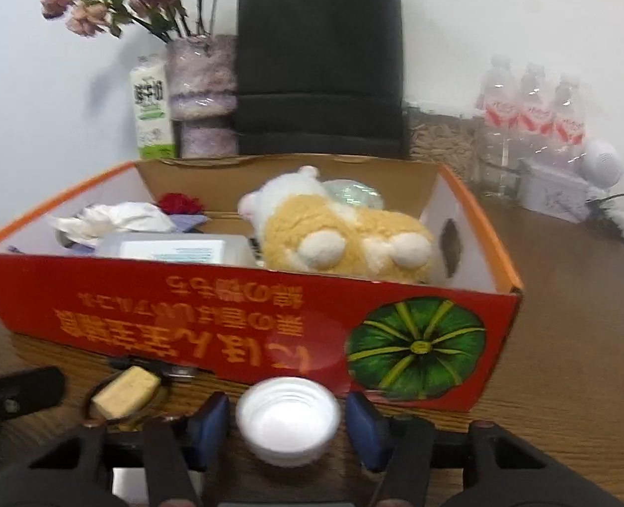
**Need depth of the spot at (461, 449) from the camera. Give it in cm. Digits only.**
8.2

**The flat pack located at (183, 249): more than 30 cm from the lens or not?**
No

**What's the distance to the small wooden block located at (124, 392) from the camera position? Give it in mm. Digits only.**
156

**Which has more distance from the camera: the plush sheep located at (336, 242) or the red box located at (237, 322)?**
plush sheep

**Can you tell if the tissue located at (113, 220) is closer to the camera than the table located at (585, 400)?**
No

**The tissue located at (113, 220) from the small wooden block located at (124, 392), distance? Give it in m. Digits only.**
0.152

